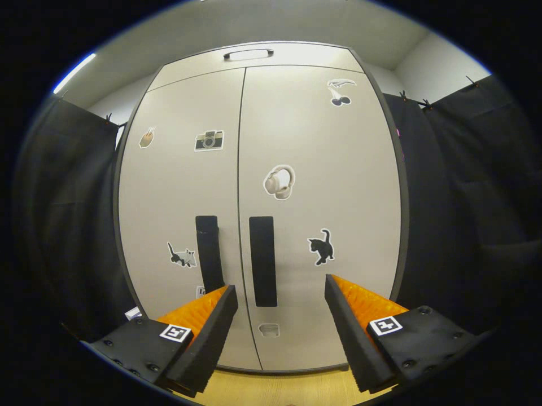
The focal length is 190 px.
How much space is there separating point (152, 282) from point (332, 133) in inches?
17.60

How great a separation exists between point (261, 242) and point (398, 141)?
11.73 inches

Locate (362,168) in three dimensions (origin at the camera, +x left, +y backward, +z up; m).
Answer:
(-0.143, -0.252, 0.062)

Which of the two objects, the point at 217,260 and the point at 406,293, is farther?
the point at 406,293

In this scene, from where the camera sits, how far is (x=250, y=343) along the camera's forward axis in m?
0.262

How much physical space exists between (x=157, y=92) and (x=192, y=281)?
0.469 meters

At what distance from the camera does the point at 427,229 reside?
68.1 cm

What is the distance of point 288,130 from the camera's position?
263 millimetres

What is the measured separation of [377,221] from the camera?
0.813 feet

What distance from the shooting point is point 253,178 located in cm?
26.4

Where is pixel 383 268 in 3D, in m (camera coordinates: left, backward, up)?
(-0.191, -0.245, -0.126)

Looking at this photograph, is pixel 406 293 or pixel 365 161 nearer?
pixel 365 161

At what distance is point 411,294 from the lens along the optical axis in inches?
25.42

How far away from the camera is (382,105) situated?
249 mm

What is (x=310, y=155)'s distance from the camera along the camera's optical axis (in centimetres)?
25.9

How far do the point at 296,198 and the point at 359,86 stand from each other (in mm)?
293

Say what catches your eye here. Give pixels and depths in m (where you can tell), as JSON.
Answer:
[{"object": "wooden table", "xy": [275, 389]}, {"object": "shoe cabinet", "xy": [258, 168], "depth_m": 0.264}]
